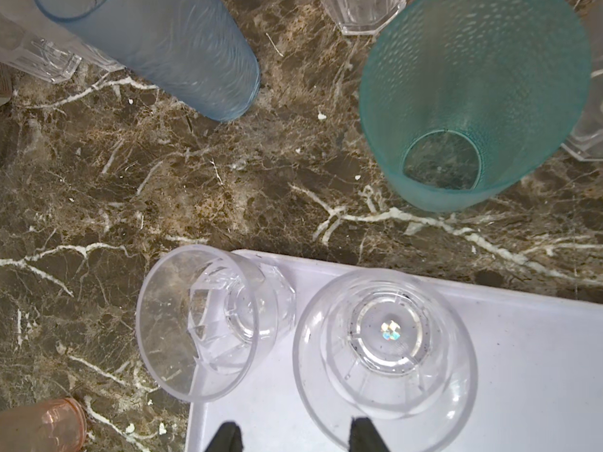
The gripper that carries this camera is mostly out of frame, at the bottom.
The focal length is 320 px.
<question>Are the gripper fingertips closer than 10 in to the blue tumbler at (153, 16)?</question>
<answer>yes</answer>
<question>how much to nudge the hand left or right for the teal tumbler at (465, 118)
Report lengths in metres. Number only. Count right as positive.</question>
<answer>0.112</answer>
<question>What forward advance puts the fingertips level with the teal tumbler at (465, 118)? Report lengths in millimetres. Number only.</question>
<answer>160</answer>
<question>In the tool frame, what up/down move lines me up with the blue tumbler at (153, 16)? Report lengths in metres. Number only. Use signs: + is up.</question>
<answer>0.115</answer>
